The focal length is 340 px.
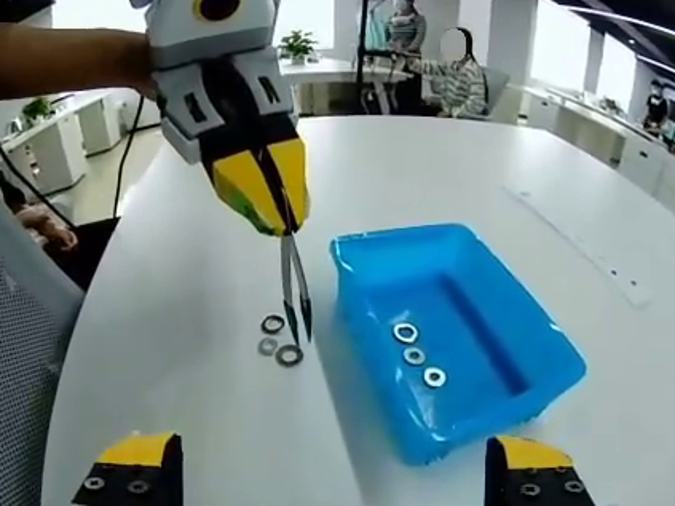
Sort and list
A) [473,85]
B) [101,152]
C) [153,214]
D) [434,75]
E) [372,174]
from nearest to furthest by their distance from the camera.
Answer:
[153,214]
[372,174]
[473,85]
[434,75]
[101,152]

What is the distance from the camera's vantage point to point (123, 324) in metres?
0.245

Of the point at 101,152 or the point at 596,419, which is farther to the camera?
the point at 101,152

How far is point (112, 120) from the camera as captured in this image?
323.3 cm

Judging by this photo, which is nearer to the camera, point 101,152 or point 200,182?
point 200,182

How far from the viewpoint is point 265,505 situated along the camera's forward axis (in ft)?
0.466

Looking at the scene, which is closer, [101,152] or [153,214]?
[153,214]

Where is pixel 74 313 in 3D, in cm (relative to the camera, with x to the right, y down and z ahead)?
(-26.3, 5.2, 25.8)

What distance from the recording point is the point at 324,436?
7.07 inches

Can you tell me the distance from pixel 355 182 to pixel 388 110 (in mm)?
2101

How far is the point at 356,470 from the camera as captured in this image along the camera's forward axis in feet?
0.532

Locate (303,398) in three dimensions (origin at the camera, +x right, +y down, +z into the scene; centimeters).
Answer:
(-2.2, 9.3, 20.1)

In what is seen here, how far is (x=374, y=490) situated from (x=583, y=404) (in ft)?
0.565

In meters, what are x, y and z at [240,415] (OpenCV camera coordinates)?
(-0.062, 0.101, 0.189)

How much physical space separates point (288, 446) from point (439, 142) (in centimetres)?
65.1

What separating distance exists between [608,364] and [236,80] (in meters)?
0.362

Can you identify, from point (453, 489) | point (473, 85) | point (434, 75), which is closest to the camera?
point (453, 489)

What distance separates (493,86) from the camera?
194.2 cm

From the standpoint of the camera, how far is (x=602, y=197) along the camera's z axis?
20.90 inches

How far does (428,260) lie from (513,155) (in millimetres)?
528

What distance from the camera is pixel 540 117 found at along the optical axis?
2.575 m

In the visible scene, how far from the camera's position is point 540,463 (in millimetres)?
96

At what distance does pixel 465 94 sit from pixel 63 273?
229.0 centimetres
